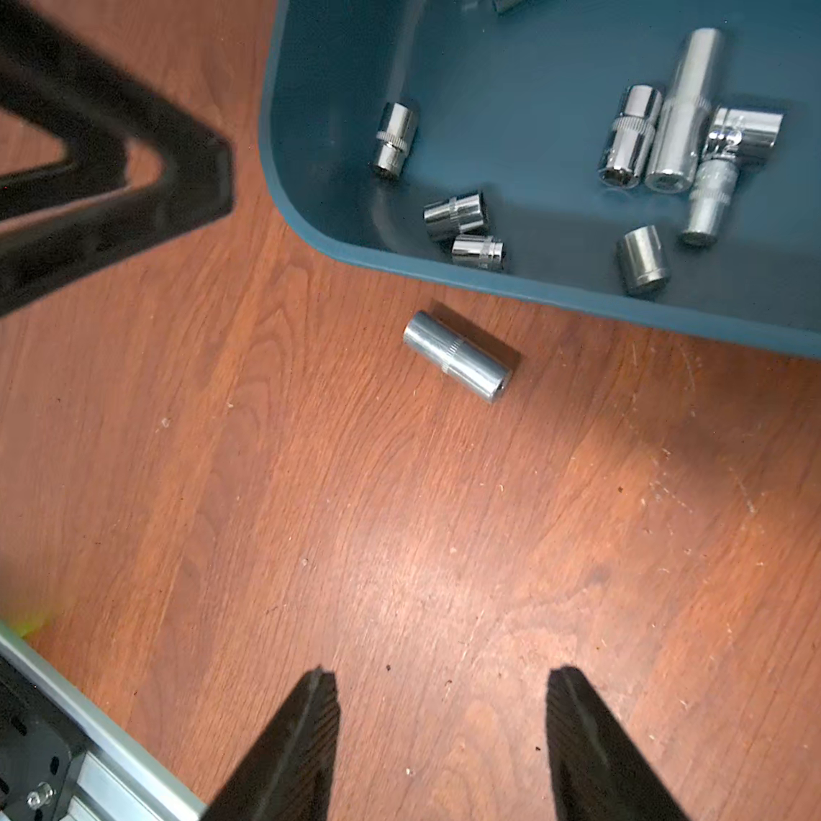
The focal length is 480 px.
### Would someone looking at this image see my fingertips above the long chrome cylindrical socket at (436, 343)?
No.

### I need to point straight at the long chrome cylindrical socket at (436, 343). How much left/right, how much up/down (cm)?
Left 0.8 cm, up 2.6 cm.

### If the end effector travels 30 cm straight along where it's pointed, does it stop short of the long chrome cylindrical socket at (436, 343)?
No.

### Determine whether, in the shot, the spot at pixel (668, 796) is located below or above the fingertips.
Below.

